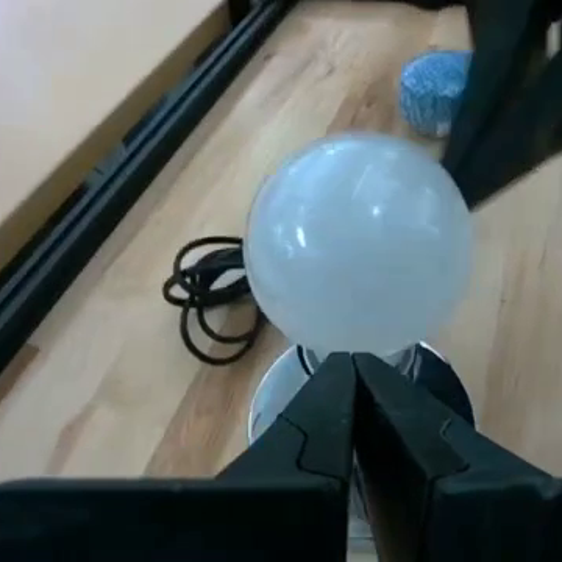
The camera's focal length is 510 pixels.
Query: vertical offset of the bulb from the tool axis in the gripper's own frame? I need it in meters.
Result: 0.027 m up
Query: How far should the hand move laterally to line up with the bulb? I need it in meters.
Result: 0.002 m to the right
